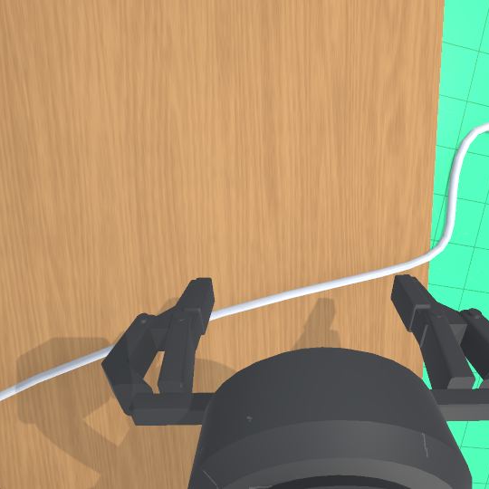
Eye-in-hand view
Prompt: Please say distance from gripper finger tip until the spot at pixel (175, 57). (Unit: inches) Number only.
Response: 6.3

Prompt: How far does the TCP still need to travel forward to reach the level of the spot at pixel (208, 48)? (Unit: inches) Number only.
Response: 3.8

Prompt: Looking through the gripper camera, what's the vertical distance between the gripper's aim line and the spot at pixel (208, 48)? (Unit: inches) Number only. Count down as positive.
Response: -4.3

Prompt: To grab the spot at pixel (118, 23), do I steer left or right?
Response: left

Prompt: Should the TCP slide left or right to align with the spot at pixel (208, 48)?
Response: left

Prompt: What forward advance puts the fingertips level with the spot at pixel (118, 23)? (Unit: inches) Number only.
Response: 3.8

